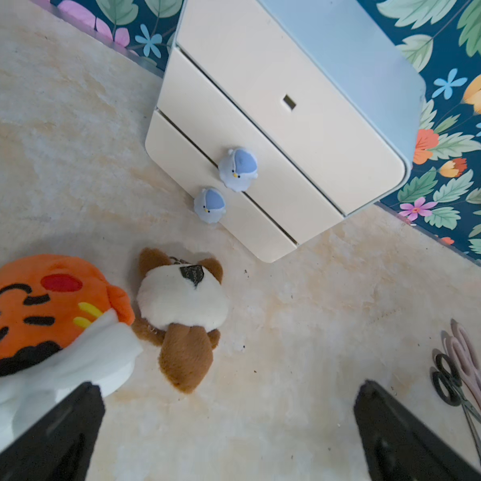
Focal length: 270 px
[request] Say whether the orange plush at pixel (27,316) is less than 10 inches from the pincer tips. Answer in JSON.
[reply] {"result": true}
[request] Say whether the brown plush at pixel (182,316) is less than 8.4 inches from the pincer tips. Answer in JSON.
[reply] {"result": true}
